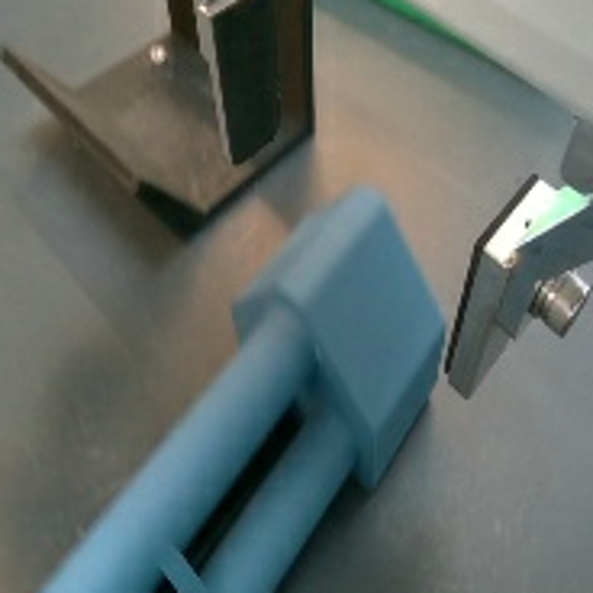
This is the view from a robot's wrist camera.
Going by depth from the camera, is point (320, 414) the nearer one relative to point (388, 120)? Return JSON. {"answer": true}
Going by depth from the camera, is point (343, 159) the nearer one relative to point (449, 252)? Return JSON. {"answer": false}
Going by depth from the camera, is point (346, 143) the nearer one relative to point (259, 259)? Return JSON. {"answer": false}
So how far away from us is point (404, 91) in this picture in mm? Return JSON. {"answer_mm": 296}
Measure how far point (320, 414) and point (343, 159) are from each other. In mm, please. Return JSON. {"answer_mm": 135}
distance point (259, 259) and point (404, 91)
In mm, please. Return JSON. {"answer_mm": 129}
